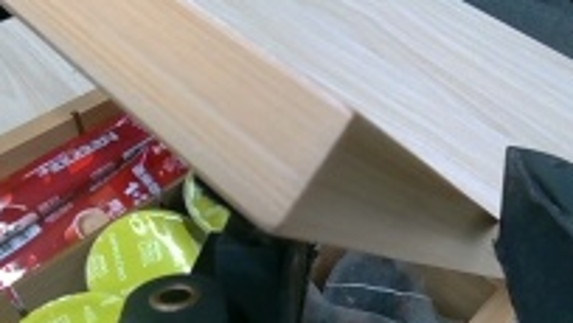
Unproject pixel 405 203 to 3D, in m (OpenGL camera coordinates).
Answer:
(0.015, -0.005, -0.073)

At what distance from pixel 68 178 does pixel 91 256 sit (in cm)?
4.2

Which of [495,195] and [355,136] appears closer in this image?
[355,136]

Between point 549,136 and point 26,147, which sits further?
point 549,136

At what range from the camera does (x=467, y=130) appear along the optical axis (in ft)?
1.357

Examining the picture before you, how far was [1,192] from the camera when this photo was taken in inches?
10.73

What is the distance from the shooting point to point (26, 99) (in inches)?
16.98

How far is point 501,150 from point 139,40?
0.372m

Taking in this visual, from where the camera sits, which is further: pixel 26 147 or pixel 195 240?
pixel 26 147

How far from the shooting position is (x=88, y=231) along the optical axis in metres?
0.269

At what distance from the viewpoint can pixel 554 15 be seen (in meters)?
1.617

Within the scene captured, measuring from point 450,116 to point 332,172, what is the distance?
0.385 meters

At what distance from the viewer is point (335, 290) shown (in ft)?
0.837

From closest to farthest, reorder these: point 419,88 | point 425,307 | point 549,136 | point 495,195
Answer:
point 425,307, point 495,195, point 549,136, point 419,88

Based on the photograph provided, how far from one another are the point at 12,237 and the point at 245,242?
0.737 ft

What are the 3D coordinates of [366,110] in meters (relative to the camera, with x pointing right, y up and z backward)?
(0.057, 0.036, -0.426)

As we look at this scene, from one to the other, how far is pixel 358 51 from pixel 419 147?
109 mm

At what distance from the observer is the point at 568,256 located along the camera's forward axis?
0.236 ft

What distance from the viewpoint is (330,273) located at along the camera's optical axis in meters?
0.263

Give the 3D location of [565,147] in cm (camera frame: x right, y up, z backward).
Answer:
(19.3, 1.0, -40.3)

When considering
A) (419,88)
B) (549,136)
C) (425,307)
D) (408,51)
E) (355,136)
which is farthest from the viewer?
(408,51)

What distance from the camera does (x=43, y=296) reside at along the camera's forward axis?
0.261 m
